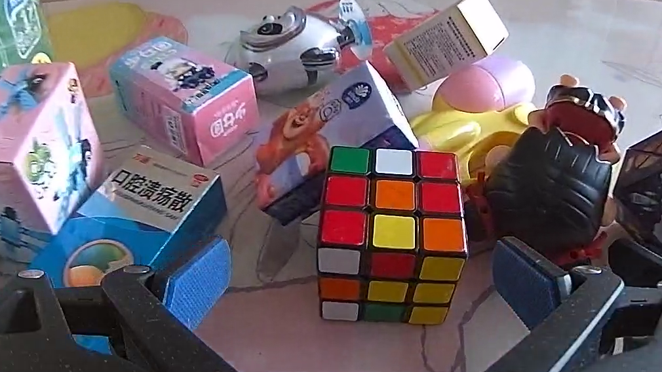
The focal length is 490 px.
Input: Suppose the silver robot toy and the colour cube located at column 391, row 230 traded spots. Would the silver robot toy then be nearer the camera than the colour cube located at column 391, row 230?
Output: yes
Input: Looking at this photo directly, which side of the picture is the blue box located at column 142, row 215 on, right or left?
Output: left
Input: Rebuilding this photo as paper cutout layers, should the silver robot toy be placed in front of the colour cube located at column 391, row 230?
Output: no
Input: If you widened the canvas to add room next to the silver robot toy on the side away from the colour cube located at column 391, row 230, which edge would you extend, left or right?
Output: left
Input: If the gripper were directly over the silver robot toy but should be over the colour cube located at column 391, row 230, which way should it shift to correct the error, right or left?
Output: right
